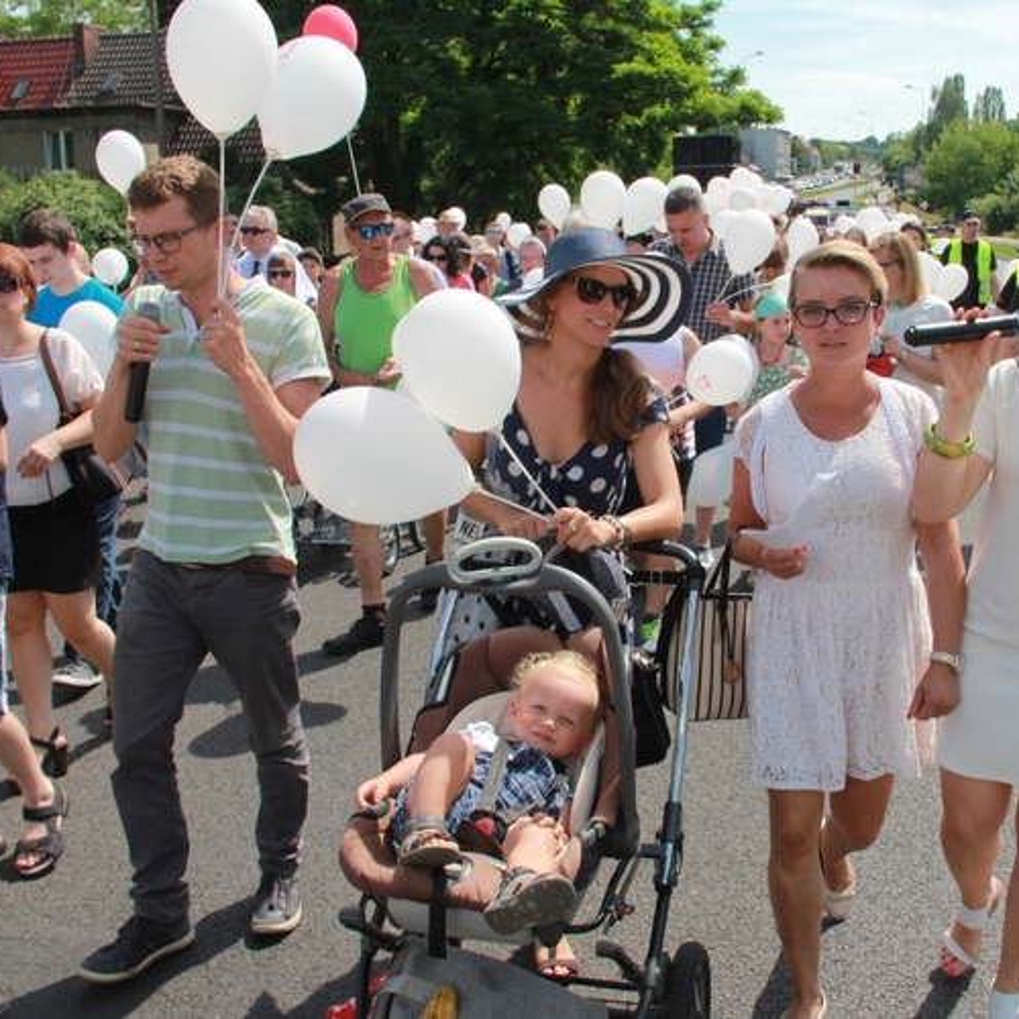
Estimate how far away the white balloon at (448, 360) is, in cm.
242.0
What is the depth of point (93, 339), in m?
5.188
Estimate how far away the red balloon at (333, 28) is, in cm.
442.2
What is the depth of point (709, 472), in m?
5.609
